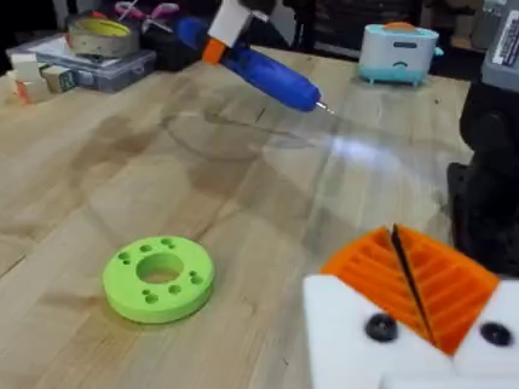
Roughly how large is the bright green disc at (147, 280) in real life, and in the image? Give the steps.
True size ≈ 8.5 cm
Edge pixels: (103, 280), (212, 280)
Size in the image = 212 - 103 = 109 px
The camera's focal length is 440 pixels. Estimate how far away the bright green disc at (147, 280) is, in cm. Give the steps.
Distance from the camera = focal length × true size / size in the image = 440 × 8.5 / 109 = 34.3 cm
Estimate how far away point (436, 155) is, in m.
0.61
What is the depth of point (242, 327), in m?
0.35
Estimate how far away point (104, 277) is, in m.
0.35
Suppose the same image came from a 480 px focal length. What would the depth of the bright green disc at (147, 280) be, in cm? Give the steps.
Distance from the camera = focal length × true size / size in the image = 480 × 8.5 / 109 = 37.4 cm
